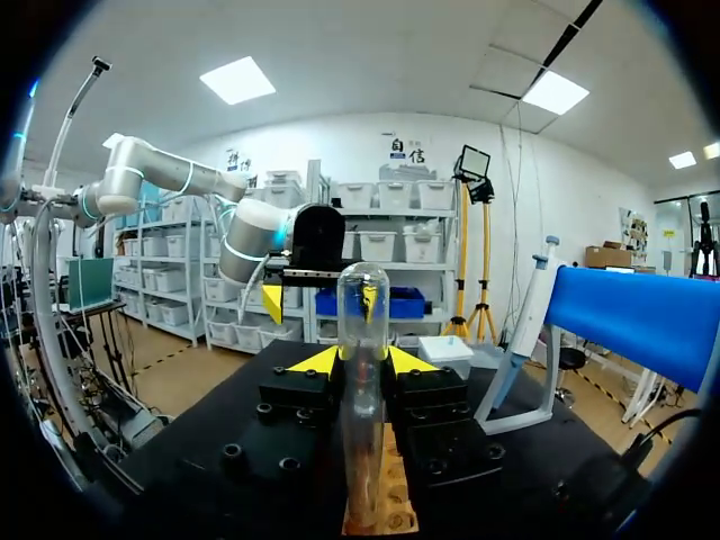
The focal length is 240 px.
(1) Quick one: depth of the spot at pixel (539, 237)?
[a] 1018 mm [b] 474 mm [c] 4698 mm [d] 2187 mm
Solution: d
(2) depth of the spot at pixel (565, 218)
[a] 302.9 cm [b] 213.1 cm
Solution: b
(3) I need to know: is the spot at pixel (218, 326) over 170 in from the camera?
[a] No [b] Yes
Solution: a
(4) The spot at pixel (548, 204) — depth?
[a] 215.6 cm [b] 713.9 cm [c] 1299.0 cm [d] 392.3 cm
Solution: a
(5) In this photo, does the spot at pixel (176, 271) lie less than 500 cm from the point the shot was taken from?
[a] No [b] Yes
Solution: b
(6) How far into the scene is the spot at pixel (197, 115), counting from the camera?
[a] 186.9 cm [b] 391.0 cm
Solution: a
